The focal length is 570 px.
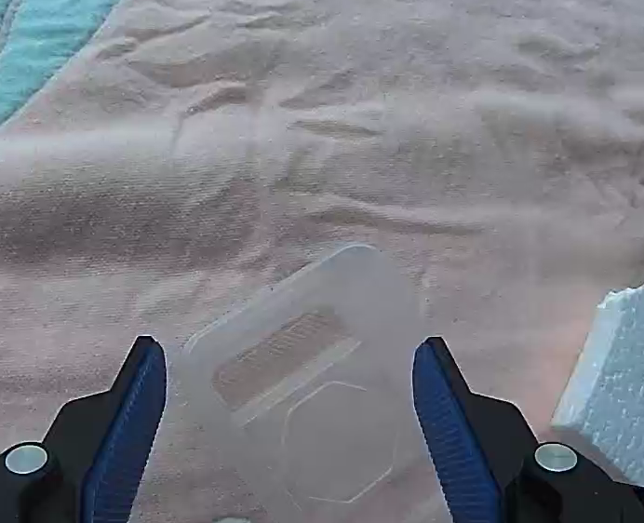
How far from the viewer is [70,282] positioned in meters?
0.140

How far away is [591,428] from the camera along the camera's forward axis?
0.159 m

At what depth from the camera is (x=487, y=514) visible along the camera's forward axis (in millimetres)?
77

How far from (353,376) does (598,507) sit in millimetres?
97

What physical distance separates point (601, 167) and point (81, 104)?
201mm

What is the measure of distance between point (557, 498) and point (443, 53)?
17.3 cm

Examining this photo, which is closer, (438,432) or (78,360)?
(438,432)

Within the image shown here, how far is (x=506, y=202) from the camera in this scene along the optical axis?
196 millimetres

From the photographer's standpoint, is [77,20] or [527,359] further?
[527,359]

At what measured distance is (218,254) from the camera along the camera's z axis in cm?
15.6

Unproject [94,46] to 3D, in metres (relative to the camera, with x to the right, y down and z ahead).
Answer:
(-0.070, -0.065, 0.157)

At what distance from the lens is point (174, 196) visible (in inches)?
6.08

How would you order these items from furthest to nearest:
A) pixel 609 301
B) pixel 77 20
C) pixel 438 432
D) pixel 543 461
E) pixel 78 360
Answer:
pixel 609 301, pixel 77 20, pixel 78 360, pixel 438 432, pixel 543 461

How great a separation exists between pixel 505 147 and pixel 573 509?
0.156m

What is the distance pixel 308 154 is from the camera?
0.566ft

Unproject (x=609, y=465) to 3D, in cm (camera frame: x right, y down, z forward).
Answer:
(9.2, 6.7, 16.0)

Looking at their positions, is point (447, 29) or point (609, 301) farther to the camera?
point (447, 29)

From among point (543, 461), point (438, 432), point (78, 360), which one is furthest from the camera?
point (78, 360)

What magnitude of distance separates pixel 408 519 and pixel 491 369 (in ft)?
0.179

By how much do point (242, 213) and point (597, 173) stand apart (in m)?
0.151

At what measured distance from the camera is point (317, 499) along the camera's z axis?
149 millimetres

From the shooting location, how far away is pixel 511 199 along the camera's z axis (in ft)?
0.647

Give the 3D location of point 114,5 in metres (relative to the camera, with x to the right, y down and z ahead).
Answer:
(-0.066, -0.082, 0.163)
